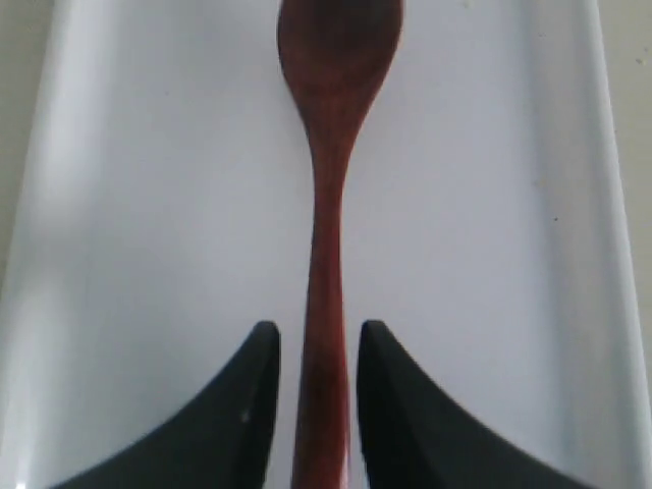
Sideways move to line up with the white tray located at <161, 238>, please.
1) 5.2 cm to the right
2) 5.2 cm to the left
2
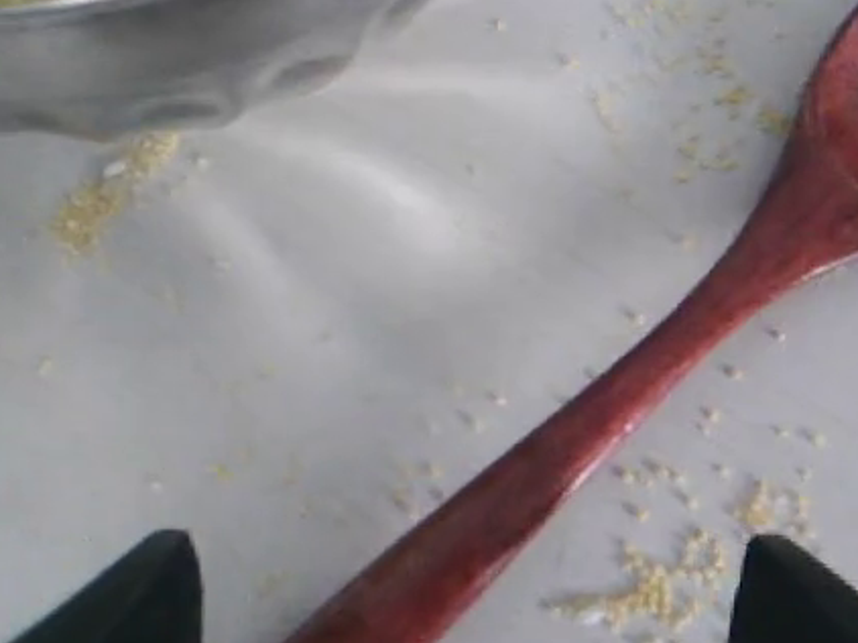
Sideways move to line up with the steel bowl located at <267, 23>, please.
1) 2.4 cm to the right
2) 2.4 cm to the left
2
